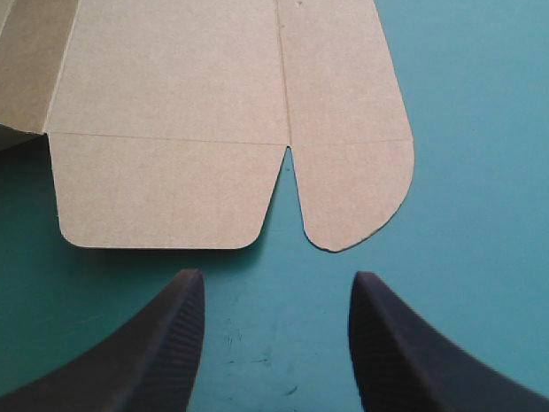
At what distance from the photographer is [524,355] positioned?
27.2 cm

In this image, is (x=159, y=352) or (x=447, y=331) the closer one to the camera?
(x=159, y=352)

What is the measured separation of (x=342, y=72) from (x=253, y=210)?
0.547ft

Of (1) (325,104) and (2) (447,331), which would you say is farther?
(1) (325,104)

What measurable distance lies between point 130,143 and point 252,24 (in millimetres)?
184

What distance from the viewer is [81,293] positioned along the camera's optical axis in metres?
0.292

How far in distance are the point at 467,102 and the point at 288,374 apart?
26.7 cm

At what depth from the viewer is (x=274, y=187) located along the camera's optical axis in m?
0.330

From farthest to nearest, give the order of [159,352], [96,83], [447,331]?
[96,83] > [447,331] > [159,352]

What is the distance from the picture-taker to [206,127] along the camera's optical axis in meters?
0.356

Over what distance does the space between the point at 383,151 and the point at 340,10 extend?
0.177 meters

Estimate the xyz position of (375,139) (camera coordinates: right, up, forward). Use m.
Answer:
(0.082, 0.054, 0.354)

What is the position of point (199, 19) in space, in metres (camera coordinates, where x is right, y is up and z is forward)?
(-0.073, 0.184, 0.424)

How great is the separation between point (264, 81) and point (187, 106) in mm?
74

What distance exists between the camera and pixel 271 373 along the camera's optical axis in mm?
268

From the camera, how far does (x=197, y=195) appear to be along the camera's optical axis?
1.026 ft

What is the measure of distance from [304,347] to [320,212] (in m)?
0.096

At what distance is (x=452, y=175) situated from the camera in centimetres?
33.6

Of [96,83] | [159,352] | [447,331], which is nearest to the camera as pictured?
[159,352]

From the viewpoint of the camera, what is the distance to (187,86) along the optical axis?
375 mm

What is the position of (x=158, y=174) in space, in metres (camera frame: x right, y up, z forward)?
(-0.084, 0.023, 0.318)

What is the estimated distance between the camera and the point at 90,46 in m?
0.384
